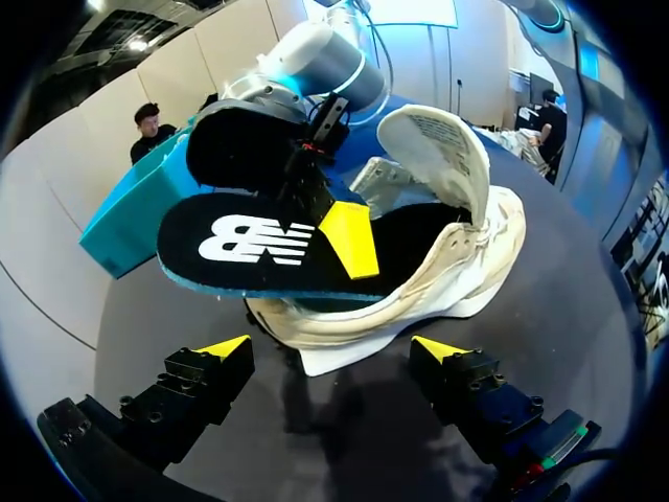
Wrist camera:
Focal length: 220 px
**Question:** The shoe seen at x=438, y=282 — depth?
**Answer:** roughly 4.7 inches

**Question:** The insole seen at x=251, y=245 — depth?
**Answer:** roughly 3.7 inches

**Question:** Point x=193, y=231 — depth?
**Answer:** roughly 3.3 inches

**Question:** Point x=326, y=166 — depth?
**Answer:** roughly 5.6 inches

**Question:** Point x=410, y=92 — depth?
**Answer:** roughly 63.3 inches

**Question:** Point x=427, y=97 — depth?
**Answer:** roughly 64.7 inches

